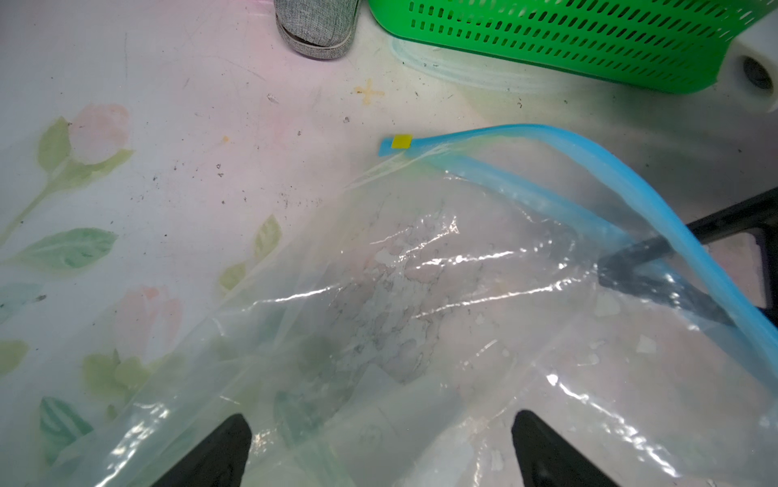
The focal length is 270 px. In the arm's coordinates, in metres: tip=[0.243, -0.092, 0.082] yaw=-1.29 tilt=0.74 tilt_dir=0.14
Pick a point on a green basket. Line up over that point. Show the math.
Green basket: pixel (657, 44)
Going straight down, the gripper lands at: (365, 383)
Offset right in the picture ≈ 0.205 m
Offset up in the picture ≈ 0.218 m
Picture right, in the arm's axes = (cos(yaw), sin(yaw)) = (cos(-1.29), sin(-1.29)) = (0.277, -0.961)
Picture up, in the arm's axes = (-sin(yaw), cos(yaw)) = (0.961, 0.277)
Move = offset right * picture right + offset up * picture up = 0.205 * (0.277, -0.961) + 0.218 * (0.961, 0.277) = (0.266, -0.137) m
Goal = tip + move = (0.243, -0.092) + (0.266, -0.137) = (0.509, -0.229) m
Distance to move = sqrt(0.266^2 + (-0.137)^2) = 0.299 m
Lined up before moving (within 0.02 m)? 0.299 >= 0.02, so no
